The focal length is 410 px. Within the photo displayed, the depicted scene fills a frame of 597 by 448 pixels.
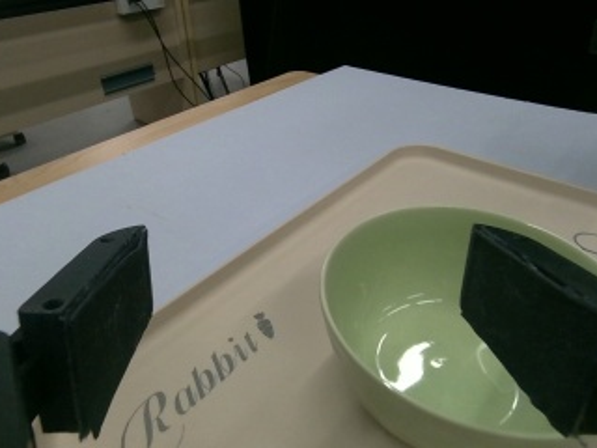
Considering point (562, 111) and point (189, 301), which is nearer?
point (189, 301)

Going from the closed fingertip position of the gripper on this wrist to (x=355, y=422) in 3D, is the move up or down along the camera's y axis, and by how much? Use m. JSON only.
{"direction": "down", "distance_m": 0.085}

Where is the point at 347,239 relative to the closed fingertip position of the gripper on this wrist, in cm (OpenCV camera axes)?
(2.4, 0.0, 8.6)

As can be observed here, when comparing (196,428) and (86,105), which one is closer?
(196,428)

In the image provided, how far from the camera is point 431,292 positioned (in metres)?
0.243

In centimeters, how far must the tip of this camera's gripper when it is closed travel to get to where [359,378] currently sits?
6.8

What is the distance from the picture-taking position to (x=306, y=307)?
248mm

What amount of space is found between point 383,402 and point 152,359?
0.128 metres

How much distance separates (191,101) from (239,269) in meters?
1.508

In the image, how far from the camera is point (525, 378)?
83 millimetres

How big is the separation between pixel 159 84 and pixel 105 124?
526 millimetres

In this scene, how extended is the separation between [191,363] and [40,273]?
0.472 ft

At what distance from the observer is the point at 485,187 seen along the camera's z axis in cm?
36.0

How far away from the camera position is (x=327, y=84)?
0.587 meters

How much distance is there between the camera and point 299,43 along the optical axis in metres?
1.345

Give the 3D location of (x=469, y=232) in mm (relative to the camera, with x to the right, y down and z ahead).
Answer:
(89, 4, 221)

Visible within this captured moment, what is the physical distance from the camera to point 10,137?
1.665 m

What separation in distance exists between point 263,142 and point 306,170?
0.254 ft

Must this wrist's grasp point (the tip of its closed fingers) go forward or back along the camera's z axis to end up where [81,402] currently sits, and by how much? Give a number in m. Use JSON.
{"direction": "back", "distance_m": 0.051}

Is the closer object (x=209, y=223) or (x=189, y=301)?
(x=189, y=301)

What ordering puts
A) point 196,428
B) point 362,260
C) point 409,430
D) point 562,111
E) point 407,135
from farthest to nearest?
point 562,111
point 407,135
point 362,260
point 196,428
point 409,430

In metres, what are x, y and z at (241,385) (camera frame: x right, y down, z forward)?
(-0.029, 0.082, 0.205)

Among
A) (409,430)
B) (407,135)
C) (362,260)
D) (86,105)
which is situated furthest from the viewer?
(86,105)

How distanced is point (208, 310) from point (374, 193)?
0.178 meters

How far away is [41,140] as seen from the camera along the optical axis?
172.2 cm

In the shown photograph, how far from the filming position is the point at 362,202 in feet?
1.115

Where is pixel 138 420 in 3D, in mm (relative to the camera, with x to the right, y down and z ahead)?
(-77, 95, 187)
